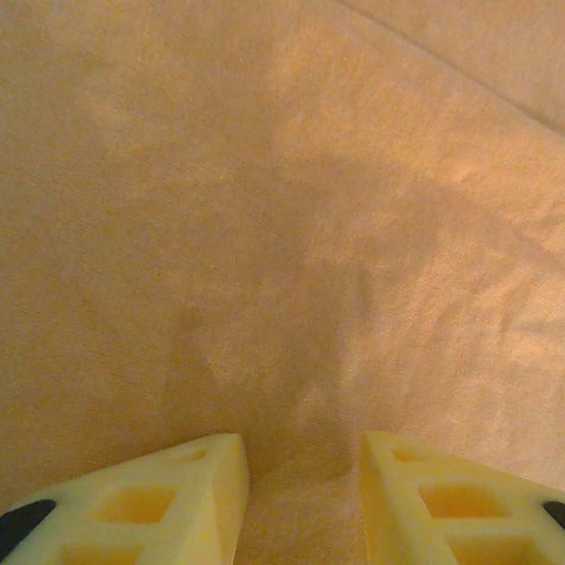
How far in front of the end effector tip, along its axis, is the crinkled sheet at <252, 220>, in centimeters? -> That'd be 1.8 centimeters.
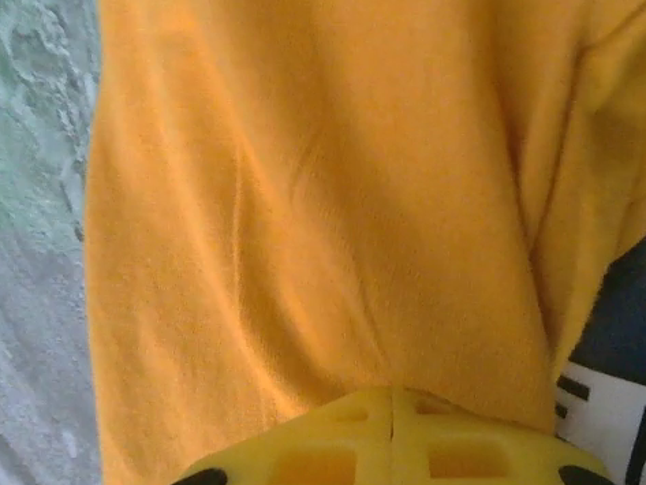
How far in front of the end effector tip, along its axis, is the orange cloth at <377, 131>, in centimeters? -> That'd be 0.9 centimeters.
